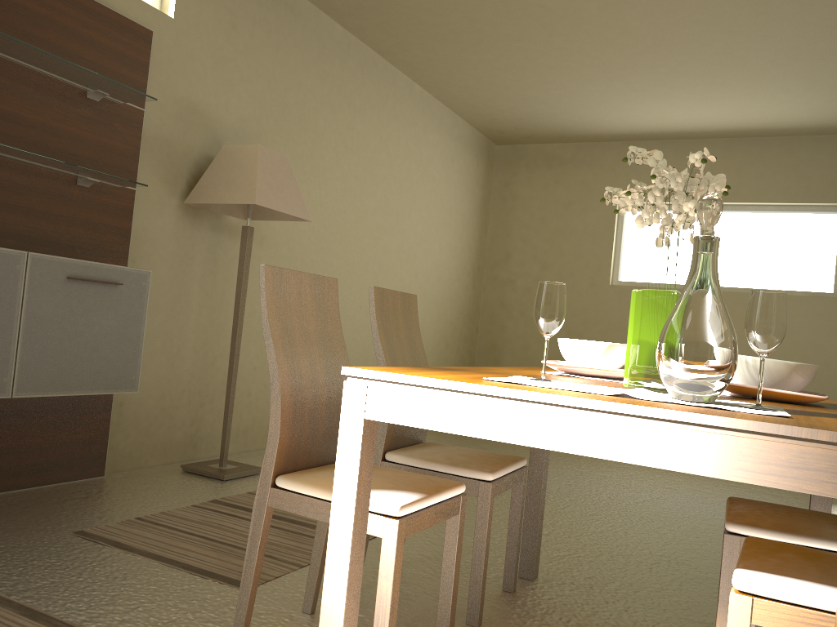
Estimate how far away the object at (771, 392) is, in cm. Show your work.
Endpoints: (726, 387), (823, 401)
True span: about 26.2 cm
Span in the image = sqrt((823 - 726)^2 + (401 - 387)^2) = 98 px
Focal length: about 720 px
Distance from the camera = focal length * true span / span in the image = 720 * 26.2 / 98 = 192.5 cm
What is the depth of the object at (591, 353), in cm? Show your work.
Endpoints: (559, 350), (625, 357)
True span: about 20.5 cm
Span in the image = sqrt((625 - 559)^2 + (357 - 350)^2) = 66 px
Distance from the camera = focal length * true span / span in the image = 720 * 20.5 / 66 = 223.6 cm
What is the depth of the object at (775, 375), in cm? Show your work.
Endpoints: (736, 369), (814, 377)
True span: about 21.1 cm
Span in the image = sqrt((814 - 736)^2 + (377 - 369)^2) = 78 px
Distance from the camera = focal length * true span / span in the image = 720 * 21.1 / 78 = 194.8 cm
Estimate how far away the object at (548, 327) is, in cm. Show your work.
Endpoints: (552, 281), (543, 379)
True span: about 23.2 cm
Span in the image = sqrt((552 - 543)^2 + (379 - 281)^2) = 98 px
Distance from the camera = focal length * true span / span in the image = 720 * 23.2 / 98 = 170.4 cm
